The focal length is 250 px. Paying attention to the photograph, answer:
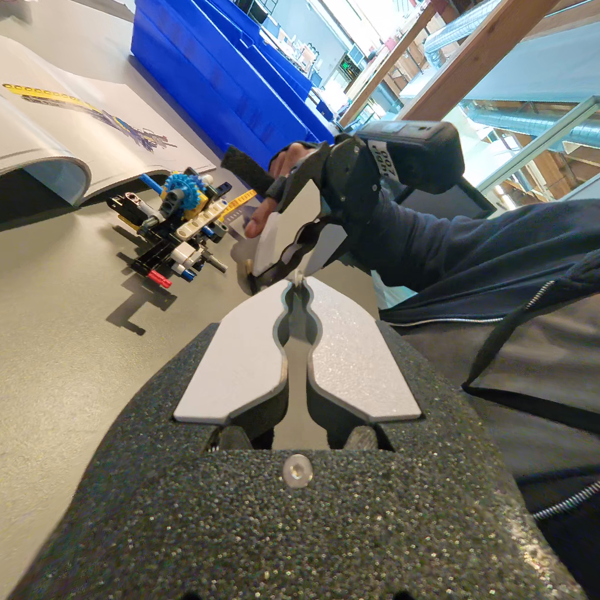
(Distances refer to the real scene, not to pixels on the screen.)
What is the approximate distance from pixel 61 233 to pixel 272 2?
677.7cm

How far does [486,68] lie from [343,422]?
80.06 inches

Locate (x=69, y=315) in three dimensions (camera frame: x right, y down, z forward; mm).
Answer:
(-118, 8, 128)

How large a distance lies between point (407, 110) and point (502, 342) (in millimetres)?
1777

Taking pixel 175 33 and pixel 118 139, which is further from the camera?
pixel 175 33

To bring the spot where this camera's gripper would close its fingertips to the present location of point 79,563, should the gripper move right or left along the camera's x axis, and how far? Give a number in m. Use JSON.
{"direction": "left", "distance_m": 0.033}

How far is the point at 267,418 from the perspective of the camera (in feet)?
0.23

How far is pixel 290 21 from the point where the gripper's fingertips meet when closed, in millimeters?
6702

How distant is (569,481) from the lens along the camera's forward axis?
179 millimetres

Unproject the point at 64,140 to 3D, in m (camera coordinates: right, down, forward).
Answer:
(-0.160, -0.109, 0.171)

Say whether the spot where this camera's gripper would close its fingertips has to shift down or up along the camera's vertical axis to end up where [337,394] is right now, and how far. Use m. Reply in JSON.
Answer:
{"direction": "down", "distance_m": 0.035}

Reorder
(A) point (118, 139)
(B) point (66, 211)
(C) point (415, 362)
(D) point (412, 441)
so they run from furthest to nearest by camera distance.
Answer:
(A) point (118, 139), (B) point (66, 211), (C) point (415, 362), (D) point (412, 441)

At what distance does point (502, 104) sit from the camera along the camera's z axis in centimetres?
392.8

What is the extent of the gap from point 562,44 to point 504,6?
306.8 centimetres

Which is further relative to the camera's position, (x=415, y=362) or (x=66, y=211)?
(x=66, y=211)

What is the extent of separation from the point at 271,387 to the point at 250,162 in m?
0.22

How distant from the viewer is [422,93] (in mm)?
1449

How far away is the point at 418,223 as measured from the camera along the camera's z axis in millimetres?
422

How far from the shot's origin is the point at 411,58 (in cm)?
498.8

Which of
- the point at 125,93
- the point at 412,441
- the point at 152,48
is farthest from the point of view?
the point at 152,48

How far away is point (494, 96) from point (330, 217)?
5.06 metres

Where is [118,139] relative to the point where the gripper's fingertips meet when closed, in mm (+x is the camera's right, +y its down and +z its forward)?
(-145, -119, 58)

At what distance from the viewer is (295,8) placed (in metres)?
4.48

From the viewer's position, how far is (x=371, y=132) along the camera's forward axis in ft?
0.71

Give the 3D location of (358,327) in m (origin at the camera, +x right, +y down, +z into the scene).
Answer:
(0.021, 0.010, 0.092)

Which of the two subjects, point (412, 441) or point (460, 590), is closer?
point (460, 590)

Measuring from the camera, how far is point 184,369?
76mm
